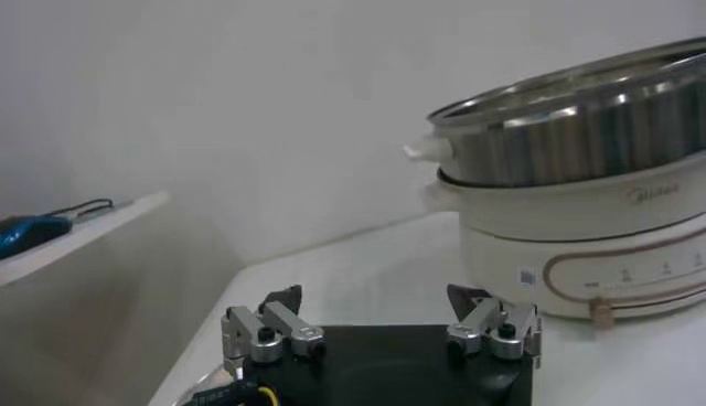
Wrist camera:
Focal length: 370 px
Camera distance of pixel 493,171 (inches)?
Answer: 13.5in
Quick one: depth of pixel 527,66 (inches)?
Answer: 27.0in
Which is closer to the camera if you compare pixel 678,184 and pixel 78,162?
Answer: Pixel 678,184
What's the depth of pixel 675,274 in this frame (inches)?
Answer: 12.0in
How far is pixel 30,310 from me, looking through this camera (inches)?
Answer: 32.4in
the depth at pixel 27,281 (inches)?
Answer: 31.6in
Length of the straight line joining pixel 493,171 and pixel 78,162 (inches)?
Answer: 31.2in
